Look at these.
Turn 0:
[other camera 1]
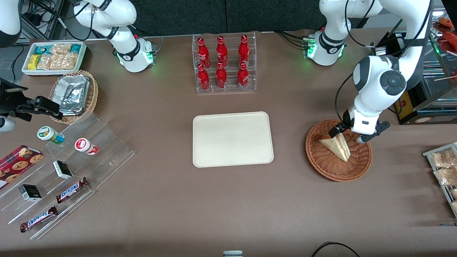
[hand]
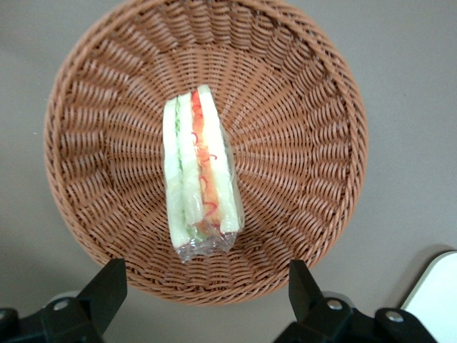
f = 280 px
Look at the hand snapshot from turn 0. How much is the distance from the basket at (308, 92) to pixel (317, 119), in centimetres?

The distance of the basket at (308, 92) from pixel (317, 119) is about 2.8 cm.

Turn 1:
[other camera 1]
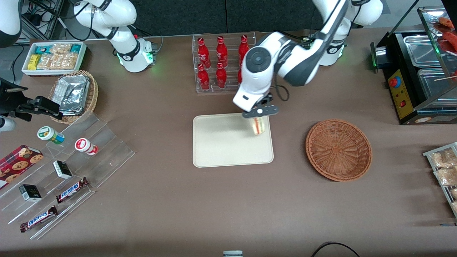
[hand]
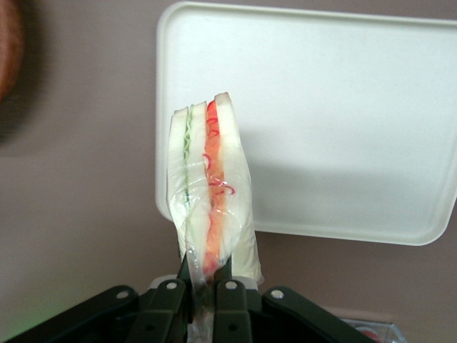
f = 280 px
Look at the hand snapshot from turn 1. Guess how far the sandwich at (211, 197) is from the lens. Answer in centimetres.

In camera coordinates, the sandwich at (211, 197) has a depth of 15.5 cm.

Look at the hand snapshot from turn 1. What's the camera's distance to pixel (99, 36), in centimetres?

The z-distance from the camera to pixel (99, 36) is 32.5 cm.

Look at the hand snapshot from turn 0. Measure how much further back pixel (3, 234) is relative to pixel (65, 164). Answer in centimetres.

Compared with pixel (65, 164), pixel (3, 234) is farther from the lens by 5.9 cm.

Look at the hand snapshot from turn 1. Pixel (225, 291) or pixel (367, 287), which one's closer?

Comparing pixel (367, 287) with pixel (225, 291), the nearer to the camera is pixel (225, 291).

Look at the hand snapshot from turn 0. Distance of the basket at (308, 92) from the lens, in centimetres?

Measured from the camera, the basket at (308, 92) is 27.4 cm away.

